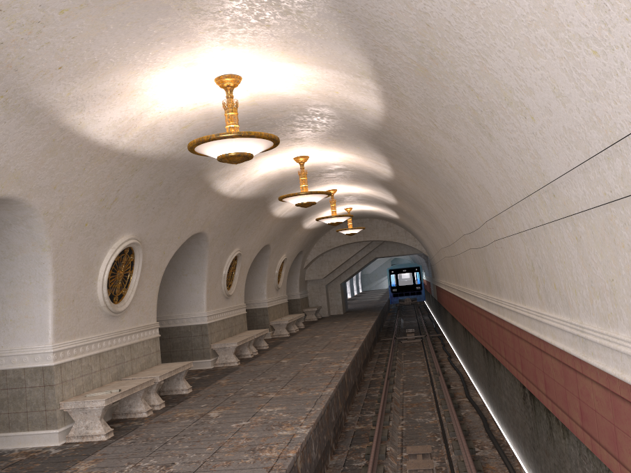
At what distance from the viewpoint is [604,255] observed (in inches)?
137

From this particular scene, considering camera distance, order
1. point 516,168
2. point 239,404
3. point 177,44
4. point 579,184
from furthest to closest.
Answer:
1. point 239,404
2. point 177,44
3. point 516,168
4. point 579,184

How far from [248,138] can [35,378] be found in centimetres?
413

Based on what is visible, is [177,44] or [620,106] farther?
[177,44]

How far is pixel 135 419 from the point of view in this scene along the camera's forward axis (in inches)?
341

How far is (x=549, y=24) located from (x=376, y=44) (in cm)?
234

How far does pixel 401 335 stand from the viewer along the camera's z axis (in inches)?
1053

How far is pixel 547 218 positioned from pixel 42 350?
20.3 ft

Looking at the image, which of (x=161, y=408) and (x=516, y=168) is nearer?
(x=516, y=168)

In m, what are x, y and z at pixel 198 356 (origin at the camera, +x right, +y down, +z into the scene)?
(-2.56, 2.63, 13.54)

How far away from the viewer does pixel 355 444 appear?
10074 millimetres

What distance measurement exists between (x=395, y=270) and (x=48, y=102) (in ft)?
109

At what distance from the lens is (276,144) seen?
6.81 m

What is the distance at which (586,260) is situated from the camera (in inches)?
151

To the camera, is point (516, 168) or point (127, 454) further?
point (127, 454)

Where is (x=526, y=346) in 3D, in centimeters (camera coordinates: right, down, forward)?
(223, 116, 653)

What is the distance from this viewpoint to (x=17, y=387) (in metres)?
7.68

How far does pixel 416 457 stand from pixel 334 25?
6193mm

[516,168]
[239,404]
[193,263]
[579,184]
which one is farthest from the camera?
[193,263]

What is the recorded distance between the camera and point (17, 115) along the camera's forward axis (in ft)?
18.3

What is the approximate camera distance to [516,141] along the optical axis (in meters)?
4.21

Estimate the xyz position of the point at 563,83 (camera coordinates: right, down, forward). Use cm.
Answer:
(117, -73, 293)

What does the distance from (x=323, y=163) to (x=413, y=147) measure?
456 cm
